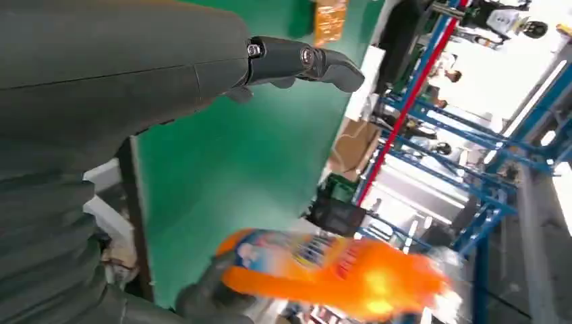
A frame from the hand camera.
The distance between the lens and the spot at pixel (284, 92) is 21.9 inches.
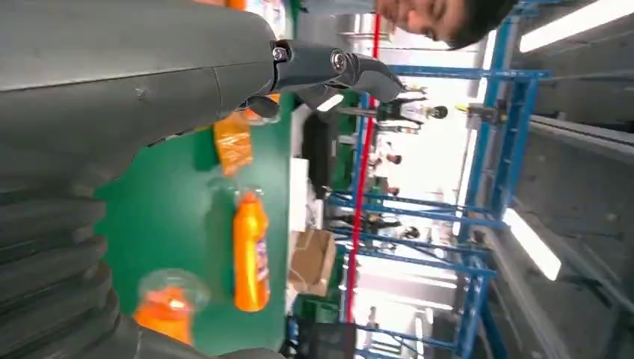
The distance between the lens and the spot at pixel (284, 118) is 35.2 inches.
